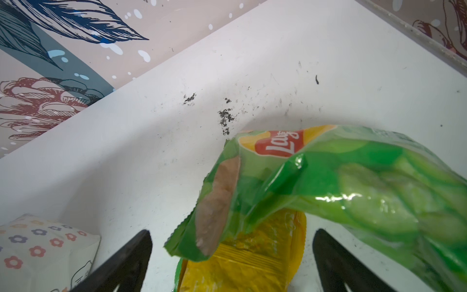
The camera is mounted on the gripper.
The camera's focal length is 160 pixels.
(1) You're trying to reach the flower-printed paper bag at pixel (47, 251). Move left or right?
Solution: Left.
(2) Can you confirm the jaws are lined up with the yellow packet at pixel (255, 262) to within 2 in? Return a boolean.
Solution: False
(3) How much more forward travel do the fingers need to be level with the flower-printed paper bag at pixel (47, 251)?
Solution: 5.9 cm.
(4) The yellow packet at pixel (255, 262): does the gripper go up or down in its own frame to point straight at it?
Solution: Down.
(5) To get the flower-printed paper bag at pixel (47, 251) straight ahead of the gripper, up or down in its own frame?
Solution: Down.
